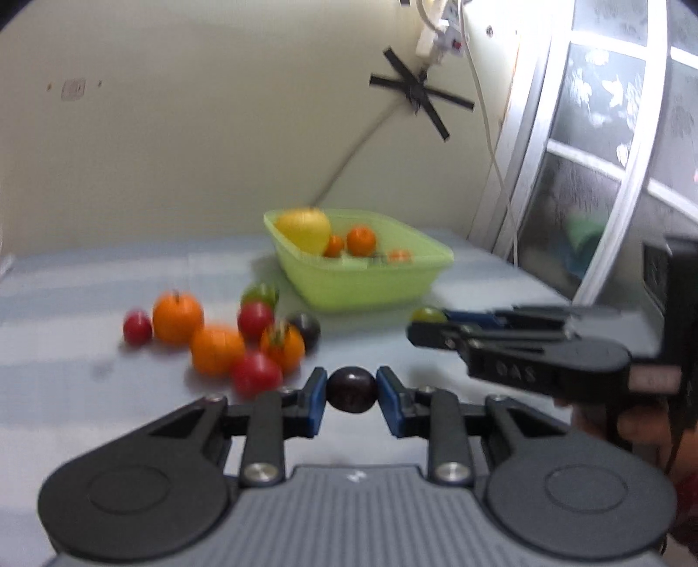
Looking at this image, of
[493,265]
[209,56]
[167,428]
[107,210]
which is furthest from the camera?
[493,265]

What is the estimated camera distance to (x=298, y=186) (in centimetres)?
45.7

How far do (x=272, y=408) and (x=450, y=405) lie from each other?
54mm

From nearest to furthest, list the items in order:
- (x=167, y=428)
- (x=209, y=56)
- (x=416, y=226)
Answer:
(x=167, y=428)
(x=209, y=56)
(x=416, y=226)

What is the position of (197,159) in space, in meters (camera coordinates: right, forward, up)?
(-0.210, 0.361, 0.184)

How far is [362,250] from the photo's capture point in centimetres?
41.4

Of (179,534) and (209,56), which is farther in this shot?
(209,56)

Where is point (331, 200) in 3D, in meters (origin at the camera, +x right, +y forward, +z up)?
(-0.039, 0.498, 0.156)

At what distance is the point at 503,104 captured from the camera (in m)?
0.550

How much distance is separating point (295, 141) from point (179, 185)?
17.3 centimetres

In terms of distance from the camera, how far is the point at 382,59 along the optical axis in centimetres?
39.6

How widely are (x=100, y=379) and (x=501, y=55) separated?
795 millimetres

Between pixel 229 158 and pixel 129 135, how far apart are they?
0.145 meters

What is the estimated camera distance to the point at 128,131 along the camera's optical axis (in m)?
0.289

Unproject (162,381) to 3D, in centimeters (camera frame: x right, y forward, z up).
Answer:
(-13.0, 18.5, -5.5)

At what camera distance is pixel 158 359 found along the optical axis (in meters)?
0.200

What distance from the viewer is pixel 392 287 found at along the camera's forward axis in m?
0.305

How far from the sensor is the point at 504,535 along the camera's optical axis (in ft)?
0.134

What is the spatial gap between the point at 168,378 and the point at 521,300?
0.420 metres

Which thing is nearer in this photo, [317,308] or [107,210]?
[317,308]

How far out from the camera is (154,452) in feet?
0.188

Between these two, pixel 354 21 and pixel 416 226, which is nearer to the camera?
pixel 354 21

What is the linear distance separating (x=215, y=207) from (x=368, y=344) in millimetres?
302
